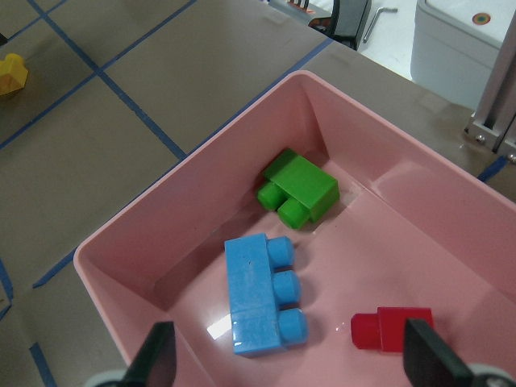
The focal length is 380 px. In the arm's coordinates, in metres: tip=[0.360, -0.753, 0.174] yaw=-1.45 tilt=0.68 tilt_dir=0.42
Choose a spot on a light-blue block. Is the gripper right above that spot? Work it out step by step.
Light-blue block: pixel (264, 328)
Where the gripper would land: (325, 367)
Error right in the picture ≈ -0.042 m
Error up in the picture ≈ 0.026 m
Picture right, in the arm's axes = (cos(yaw), sin(yaw)) = (cos(-1.45), sin(-1.45)) = (0.121, -0.993)
Picture up, in the arm's axes = (-sin(yaw), cos(yaw)) = (0.993, 0.121)
Move = error right * picture right + error up * picture up = -0.042 * (0.121, -0.993) + 0.026 * (0.993, 0.121) = (0.021, 0.045) m
Goal = tip + move = (0.360, -0.753) + (0.021, 0.045) = (0.381, -0.708) m
Length of the move = sqrt(0.021^2 + 0.045^2) = 0.050 m
Lined up (within 0.02 m)? 0.050 >= 0.02, so no
